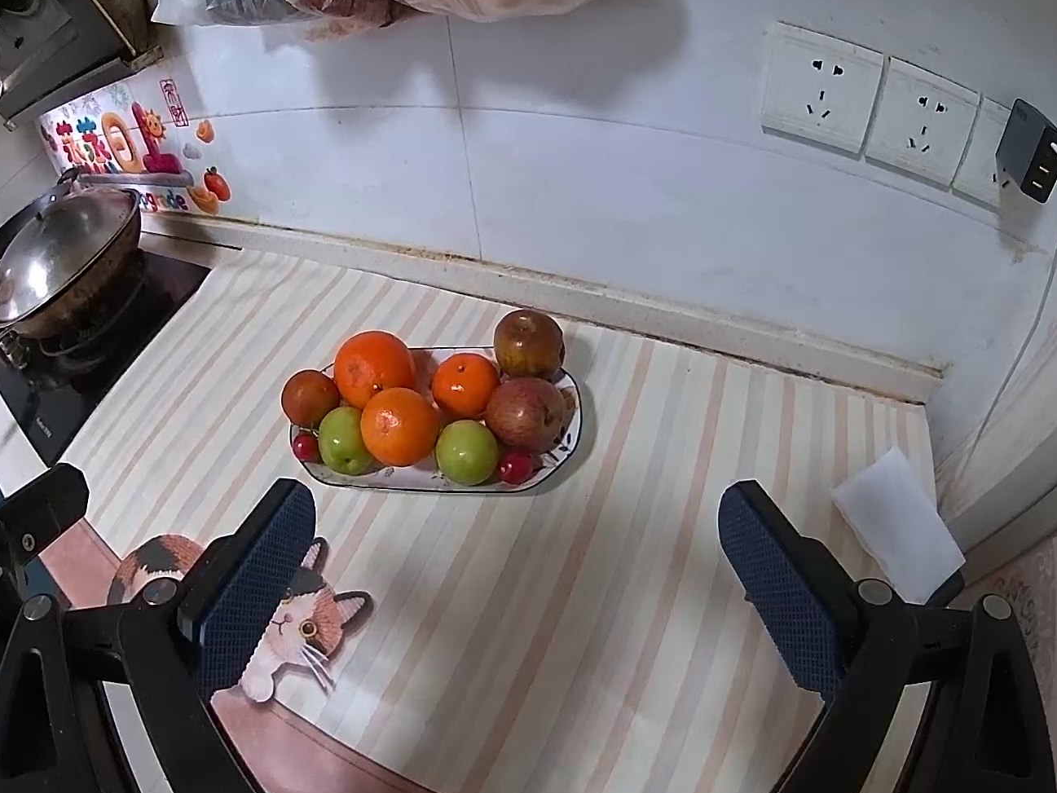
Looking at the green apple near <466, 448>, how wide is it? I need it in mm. 49 mm.
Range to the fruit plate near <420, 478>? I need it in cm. 42.5 cm.
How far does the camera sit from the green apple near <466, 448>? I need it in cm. 38.6 cm.
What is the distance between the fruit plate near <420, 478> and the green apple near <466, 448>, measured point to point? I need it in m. 0.069 m.
